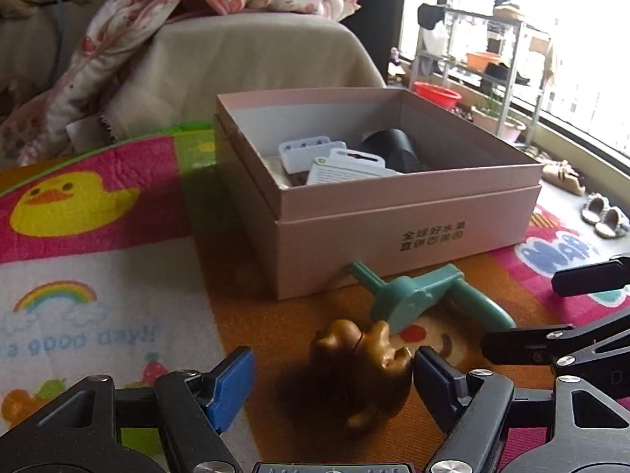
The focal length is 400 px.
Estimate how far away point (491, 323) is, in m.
0.20
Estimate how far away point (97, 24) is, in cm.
39.8
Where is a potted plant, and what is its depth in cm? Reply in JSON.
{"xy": [487, 110], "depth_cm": 211.9}
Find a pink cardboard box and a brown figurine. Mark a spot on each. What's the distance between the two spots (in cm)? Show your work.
Pink cardboard box: at (475, 200), depth: about 23.7 cm
Brown figurine: at (371, 373), depth: about 14.4 cm
Offset in the image plane: about 10.7 cm
Depth offset = 23.7 - 14.4 = 9.3 cm
Straight-line distance = sqrt(offset in the image plane^2 + depth offset^2) = sqrt(10.7^2 + 9.3^2) = 14.2 cm
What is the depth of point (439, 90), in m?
2.53
